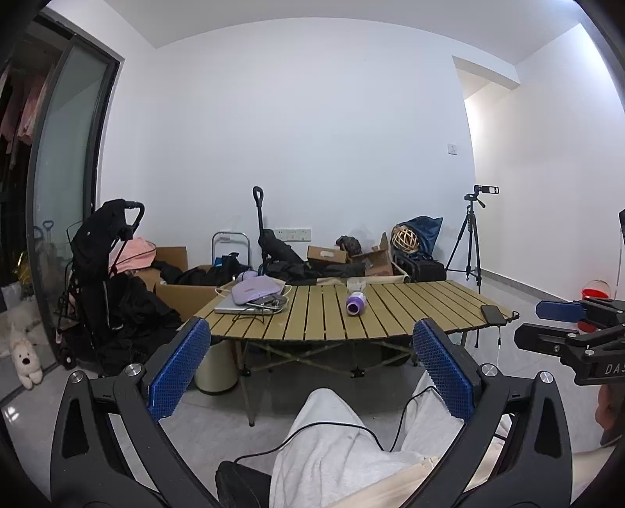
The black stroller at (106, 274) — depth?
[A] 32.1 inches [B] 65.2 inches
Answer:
A
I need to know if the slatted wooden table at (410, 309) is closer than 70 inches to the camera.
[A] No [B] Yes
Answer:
B
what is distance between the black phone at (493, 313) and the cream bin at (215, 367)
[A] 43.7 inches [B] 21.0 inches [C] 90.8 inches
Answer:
A
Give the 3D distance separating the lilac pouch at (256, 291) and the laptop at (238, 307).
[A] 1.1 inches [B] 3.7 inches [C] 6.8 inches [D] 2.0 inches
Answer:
B
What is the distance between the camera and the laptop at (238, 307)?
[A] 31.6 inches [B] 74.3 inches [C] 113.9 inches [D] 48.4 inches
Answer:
A
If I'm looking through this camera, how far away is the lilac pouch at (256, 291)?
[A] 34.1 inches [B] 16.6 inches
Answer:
A
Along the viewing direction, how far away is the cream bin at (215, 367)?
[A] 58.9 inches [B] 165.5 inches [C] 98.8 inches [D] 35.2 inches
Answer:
D
